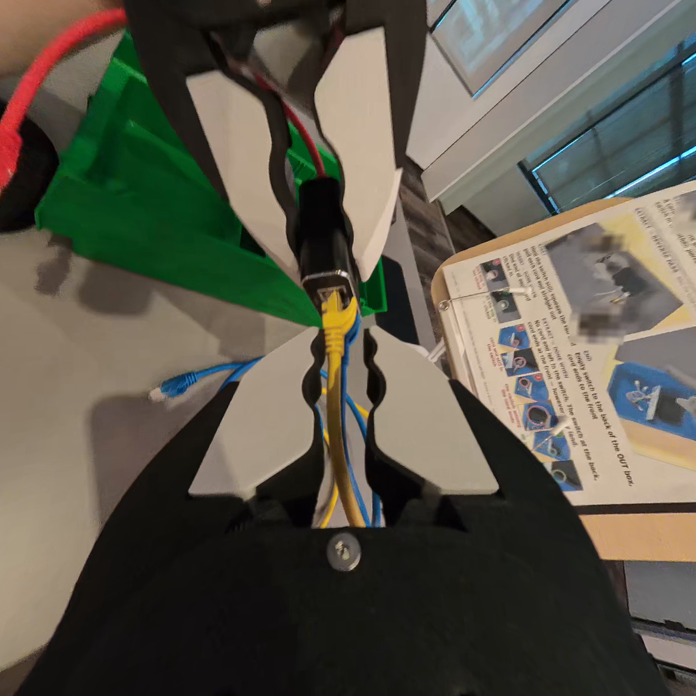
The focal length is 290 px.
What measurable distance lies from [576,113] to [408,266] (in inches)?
131.21

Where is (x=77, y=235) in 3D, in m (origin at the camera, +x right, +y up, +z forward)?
(-0.205, 0.085, 0.221)

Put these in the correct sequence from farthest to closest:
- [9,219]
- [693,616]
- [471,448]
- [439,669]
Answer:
1. [693,616]
2. [9,219]
3. [471,448]
4. [439,669]

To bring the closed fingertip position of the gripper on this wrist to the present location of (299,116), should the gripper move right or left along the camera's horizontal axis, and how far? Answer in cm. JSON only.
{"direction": "left", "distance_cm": 8.9}

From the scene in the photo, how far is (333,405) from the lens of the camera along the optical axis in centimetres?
11.9

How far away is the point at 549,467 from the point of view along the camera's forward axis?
284 millimetres

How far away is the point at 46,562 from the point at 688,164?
646.3 cm

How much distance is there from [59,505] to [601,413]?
43.9 centimetres

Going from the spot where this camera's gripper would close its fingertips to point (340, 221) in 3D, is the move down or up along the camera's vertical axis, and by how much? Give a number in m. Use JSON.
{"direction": "up", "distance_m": 0.051}

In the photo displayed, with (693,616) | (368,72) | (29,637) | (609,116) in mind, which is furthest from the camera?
(609,116)

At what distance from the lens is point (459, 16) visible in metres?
2.179

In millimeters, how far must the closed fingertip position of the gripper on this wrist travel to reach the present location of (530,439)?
258

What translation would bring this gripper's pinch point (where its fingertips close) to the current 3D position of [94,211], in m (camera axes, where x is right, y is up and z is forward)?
(-0.170, 0.085, 0.052)

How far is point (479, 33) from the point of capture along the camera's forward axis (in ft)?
7.531

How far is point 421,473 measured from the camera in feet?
0.219

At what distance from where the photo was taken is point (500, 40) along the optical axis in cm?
235.1

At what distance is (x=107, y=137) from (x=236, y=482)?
1.136ft

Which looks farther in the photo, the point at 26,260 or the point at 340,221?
the point at 26,260

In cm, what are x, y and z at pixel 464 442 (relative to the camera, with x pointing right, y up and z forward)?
(3.0, -2.4, 7.5)

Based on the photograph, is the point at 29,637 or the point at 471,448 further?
the point at 29,637

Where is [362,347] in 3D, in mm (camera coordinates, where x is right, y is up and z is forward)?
(22, 1, 447)

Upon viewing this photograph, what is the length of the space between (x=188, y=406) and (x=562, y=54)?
12.185 feet

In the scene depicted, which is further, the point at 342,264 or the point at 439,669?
the point at 342,264

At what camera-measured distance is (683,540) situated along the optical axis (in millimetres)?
235

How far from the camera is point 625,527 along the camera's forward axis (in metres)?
0.252

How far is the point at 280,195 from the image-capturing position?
126mm

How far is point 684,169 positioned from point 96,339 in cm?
645.2
